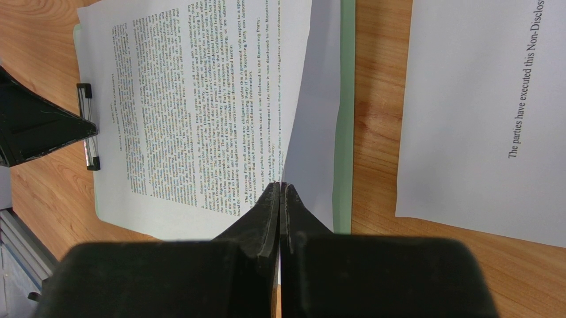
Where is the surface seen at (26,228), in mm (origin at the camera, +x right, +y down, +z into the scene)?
(-454, 127, 506)

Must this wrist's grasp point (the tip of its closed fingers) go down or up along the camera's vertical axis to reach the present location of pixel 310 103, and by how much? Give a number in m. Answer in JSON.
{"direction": "up", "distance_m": 0.051}

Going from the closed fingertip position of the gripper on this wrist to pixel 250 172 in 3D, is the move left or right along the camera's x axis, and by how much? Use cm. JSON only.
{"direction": "left", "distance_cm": 2.0}

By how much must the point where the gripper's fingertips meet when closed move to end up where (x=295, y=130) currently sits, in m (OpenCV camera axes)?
(0.011, -0.035, 0.033)

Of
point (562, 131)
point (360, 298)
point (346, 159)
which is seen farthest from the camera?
point (346, 159)

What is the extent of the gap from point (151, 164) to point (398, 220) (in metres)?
0.222

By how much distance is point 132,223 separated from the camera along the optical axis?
30.9 cm

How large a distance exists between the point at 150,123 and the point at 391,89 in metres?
0.211

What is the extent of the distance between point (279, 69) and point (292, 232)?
0.417 feet

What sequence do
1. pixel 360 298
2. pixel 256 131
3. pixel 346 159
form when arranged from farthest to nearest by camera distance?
1. pixel 256 131
2. pixel 346 159
3. pixel 360 298

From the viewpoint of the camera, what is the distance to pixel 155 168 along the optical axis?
0.886ft

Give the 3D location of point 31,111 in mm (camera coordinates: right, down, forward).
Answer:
(-216, -40, 247)

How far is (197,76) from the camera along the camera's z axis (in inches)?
8.74

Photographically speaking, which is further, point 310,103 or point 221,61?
point 221,61

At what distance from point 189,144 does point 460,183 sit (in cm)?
19.3

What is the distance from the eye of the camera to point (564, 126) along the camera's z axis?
0.119 m

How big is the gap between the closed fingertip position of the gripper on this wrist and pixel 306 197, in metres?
0.041

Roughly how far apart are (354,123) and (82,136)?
274 mm

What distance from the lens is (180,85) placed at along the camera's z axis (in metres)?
0.233

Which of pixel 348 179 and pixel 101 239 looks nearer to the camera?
pixel 348 179

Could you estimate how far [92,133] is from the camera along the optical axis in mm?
300

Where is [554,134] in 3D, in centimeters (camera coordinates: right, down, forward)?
(11.8, -1.0, 12.0)

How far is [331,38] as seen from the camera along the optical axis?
162 millimetres

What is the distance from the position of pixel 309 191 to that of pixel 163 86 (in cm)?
15.8

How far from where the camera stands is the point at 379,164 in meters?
0.161

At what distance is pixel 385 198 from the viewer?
163mm

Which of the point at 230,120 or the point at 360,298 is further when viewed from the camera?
the point at 230,120
